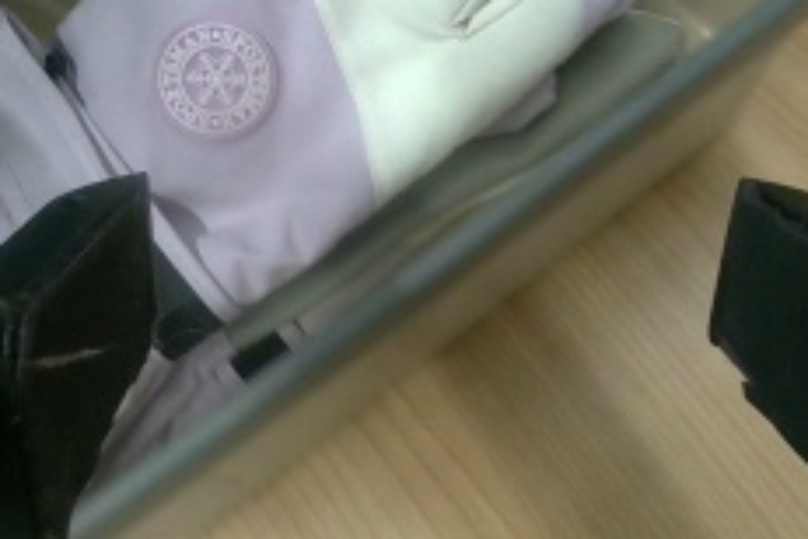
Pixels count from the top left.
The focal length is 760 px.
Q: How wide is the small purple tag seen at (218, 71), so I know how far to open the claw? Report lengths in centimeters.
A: 2.8 centimeters
